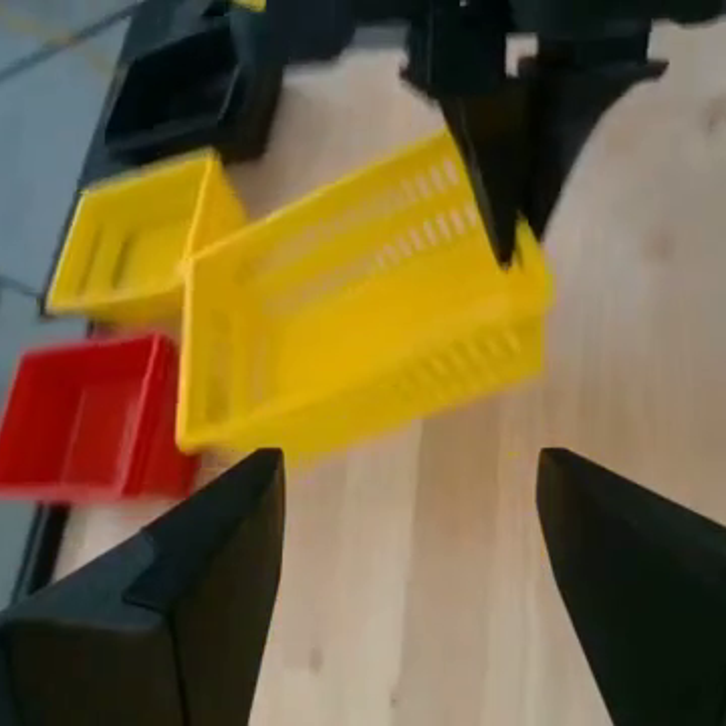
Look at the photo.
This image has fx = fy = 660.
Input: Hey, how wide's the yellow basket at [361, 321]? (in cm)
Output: Approximately 15.0 cm
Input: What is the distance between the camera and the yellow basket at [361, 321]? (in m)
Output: Approximately 0.314 m
